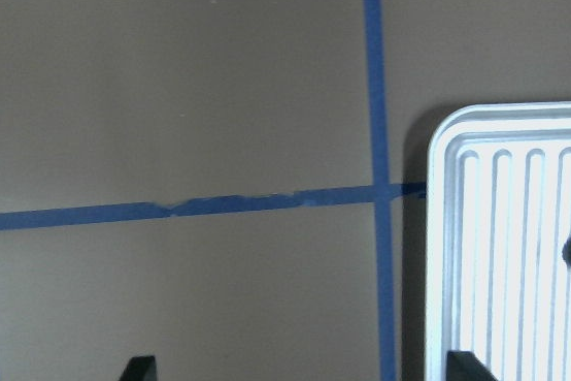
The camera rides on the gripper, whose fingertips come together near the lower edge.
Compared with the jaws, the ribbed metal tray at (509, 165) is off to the right.
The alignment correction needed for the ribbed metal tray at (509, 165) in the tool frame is 135 mm right and 59 mm up.
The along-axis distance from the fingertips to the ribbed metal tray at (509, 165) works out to 134 mm.
